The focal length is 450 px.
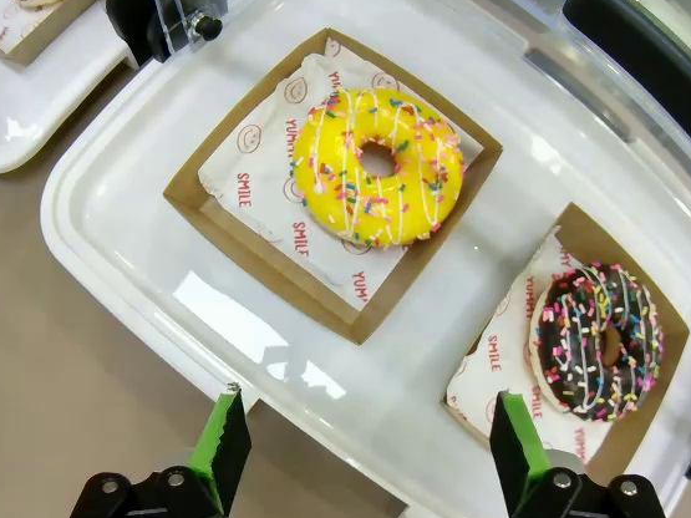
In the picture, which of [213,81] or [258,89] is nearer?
[258,89]

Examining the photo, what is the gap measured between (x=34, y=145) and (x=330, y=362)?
22.6cm

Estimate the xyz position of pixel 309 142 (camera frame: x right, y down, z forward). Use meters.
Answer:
(-0.019, -0.061, 0.230)

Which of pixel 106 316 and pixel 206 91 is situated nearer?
pixel 106 316

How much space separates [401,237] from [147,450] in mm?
186

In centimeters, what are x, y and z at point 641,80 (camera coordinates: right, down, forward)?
(6.5, -4.0, 7.9)

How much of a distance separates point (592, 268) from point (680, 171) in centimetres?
13.6

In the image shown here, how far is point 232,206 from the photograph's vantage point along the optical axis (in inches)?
9.86

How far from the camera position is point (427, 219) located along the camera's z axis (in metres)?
0.229

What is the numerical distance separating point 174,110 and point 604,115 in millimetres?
292

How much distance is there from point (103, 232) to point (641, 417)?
0.345m

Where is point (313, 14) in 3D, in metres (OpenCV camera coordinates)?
(-0.022, -0.172, 0.284)

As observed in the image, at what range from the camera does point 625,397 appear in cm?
21.2

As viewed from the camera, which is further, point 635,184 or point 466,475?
point 635,184

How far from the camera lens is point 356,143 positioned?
236mm

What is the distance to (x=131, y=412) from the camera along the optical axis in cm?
22.9

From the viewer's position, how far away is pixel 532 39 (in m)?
0.276

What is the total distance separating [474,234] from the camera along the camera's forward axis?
10.35 inches

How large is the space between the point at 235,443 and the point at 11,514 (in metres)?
0.236

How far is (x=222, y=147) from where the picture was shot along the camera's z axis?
9.47 inches

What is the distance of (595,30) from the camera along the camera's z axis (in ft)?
0.254
